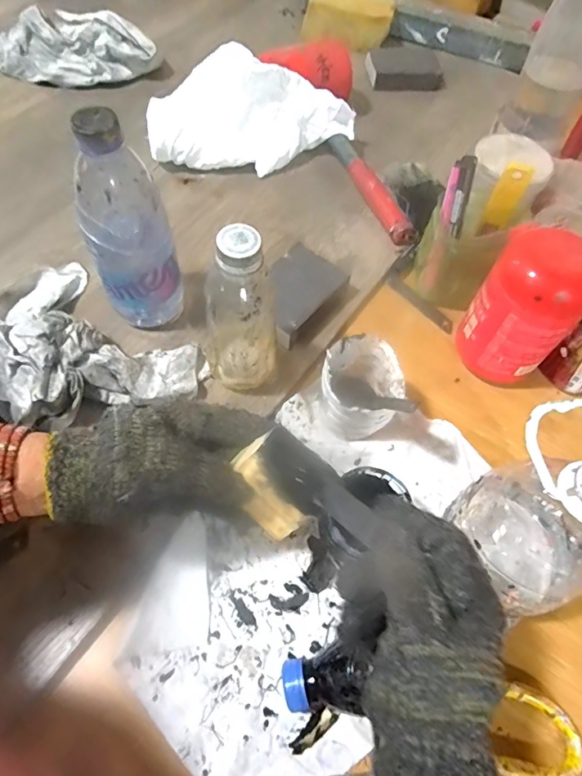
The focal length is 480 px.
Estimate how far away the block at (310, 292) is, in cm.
47.9
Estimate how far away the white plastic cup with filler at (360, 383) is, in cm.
42.0
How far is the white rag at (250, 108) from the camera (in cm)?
59.1
